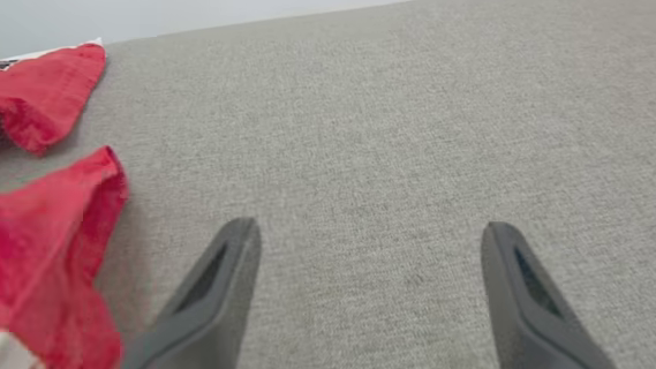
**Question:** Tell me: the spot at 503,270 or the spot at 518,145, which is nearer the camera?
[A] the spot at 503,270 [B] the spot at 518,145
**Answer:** A

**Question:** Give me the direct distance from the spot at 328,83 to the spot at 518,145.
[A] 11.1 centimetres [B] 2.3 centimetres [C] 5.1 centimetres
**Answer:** A

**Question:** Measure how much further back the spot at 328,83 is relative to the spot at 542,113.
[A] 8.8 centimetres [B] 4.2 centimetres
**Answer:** B

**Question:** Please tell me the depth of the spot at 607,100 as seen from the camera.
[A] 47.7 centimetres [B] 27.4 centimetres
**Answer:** B

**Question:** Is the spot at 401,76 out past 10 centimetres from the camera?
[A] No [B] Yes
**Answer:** B

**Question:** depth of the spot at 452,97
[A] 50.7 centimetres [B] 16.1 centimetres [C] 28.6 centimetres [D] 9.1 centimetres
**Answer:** C

